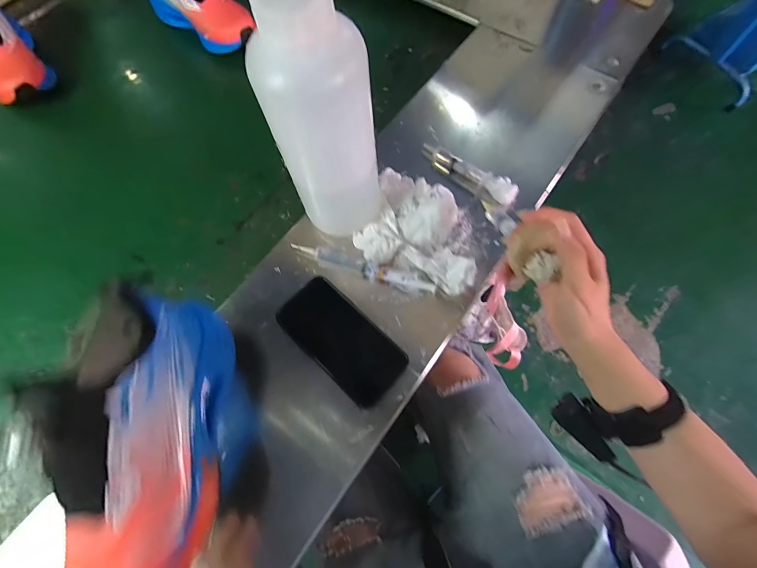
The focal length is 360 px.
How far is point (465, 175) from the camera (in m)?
0.448
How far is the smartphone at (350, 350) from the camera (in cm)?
38.6
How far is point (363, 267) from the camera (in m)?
0.408
